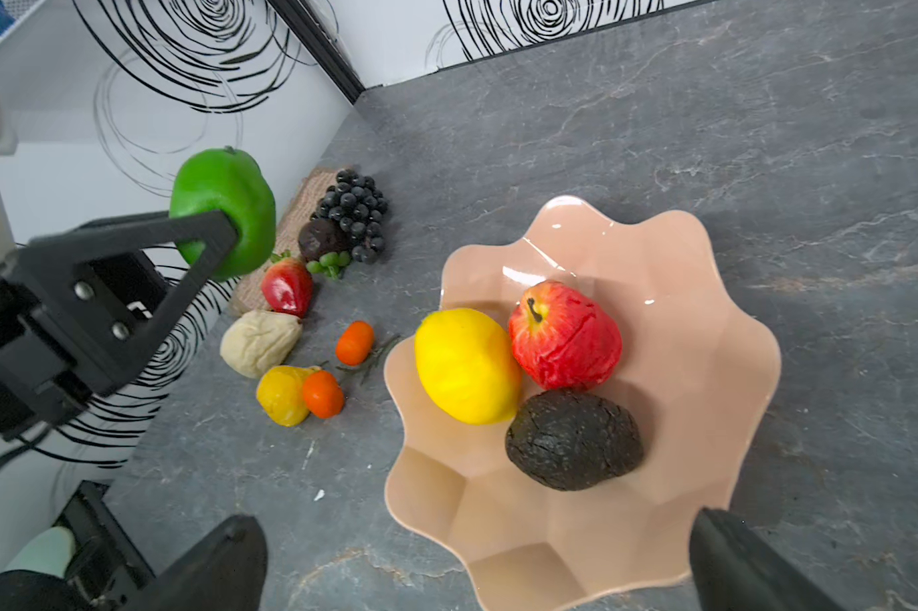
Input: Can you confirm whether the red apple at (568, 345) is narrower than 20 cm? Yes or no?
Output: Yes
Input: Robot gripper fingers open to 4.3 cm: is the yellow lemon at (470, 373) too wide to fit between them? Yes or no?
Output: Yes
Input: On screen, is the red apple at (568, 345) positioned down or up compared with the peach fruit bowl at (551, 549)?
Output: Up
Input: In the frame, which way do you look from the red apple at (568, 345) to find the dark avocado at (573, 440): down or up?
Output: Down
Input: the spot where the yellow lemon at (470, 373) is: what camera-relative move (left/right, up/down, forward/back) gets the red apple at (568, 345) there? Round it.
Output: Left 6 cm / down 2 cm / forward 2 cm
